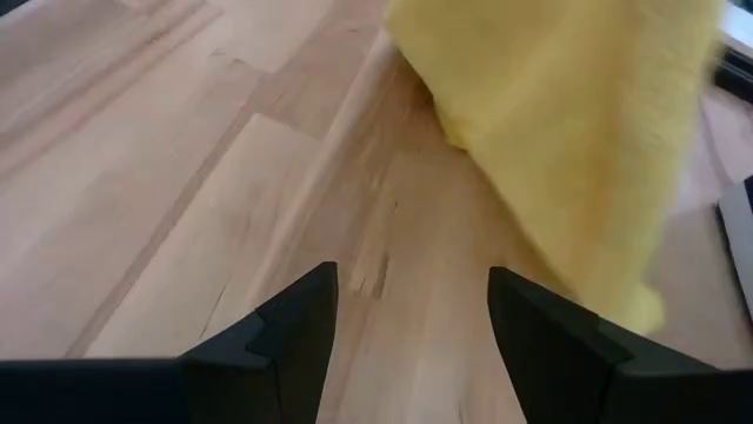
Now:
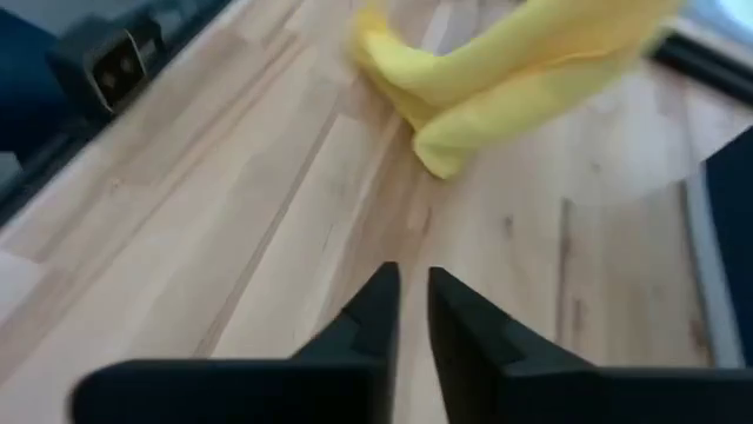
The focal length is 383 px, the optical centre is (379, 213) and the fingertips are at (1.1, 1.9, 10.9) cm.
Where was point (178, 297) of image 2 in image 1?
out of view
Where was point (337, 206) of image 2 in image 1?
[236, 254]
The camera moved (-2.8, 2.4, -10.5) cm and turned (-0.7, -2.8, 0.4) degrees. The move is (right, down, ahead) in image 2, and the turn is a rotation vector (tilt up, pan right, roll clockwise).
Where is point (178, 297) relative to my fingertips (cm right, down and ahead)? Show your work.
Match in image 1: out of view, so can't triangulate
Estimated depth ≈ 23.1 cm
Right of the camera ≈ -12.3 cm
Down from the camera ≈ 5.1 cm
From the fingertips = (right, down, depth) - fingertips = (-12.3, 5.1, 23.1) - (1.1, 1.9, 10.9) = (-13.4, 3.2, 12.2) cm
If I closed now, would that point be between the fingertips? no
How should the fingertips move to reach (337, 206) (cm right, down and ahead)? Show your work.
Match in image 1: (236, 254)
Lens distortion: small
Without the rotation = (236, 254) rotated by (0.7, 2.8, -0.4) degrees = (257, 250)
Shift in x = 257 - 337 = -80 px
Pixels from centre = 257 - 379 = -122 px
Depth = (focal length * move right - pixels from centre * move ahead) / shift = (383 * (-2.8) - (-122) * (-10.5)) / (-80) = (-1072.4 - 1281) / (-80) = -2353.4 / (-80) = 29.4 cm
Right of the camera = (x - centre x) * depth / focal length = (337 - 379) * 29.4 / 383 = -3.2 cm
Down from the camera = (y - centre y) * depth / focal length = (206 - 213) * 29.4 / 383 = -0.5 cm
From the fingertips = (right, down, depth) - fingertips = (-3.2, -0.5, 29.4) - (1.1, 1.9, 10.9) = (-4.3, -2.4, 18.5) cm
If I closed now, would that point be between the fingertips? no
